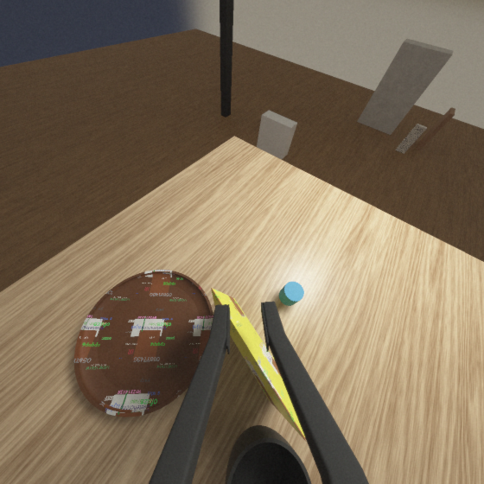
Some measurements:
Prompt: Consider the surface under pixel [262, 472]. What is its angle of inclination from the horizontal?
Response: 0 deg.

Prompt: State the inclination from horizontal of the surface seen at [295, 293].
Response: 0 deg.

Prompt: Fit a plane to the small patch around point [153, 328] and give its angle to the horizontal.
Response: 0 deg.

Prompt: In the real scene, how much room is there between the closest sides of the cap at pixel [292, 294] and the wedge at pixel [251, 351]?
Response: 5.4 cm.

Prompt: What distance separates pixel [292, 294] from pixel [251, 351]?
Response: 12.3 cm.

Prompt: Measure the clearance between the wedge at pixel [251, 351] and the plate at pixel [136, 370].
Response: 0.4 cm.

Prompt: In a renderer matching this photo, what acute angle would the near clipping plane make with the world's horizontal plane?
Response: 31 deg.

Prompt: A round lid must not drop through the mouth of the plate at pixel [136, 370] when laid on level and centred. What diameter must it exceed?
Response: 15.3 cm.

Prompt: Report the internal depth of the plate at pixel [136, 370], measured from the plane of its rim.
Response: 0.9 cm.

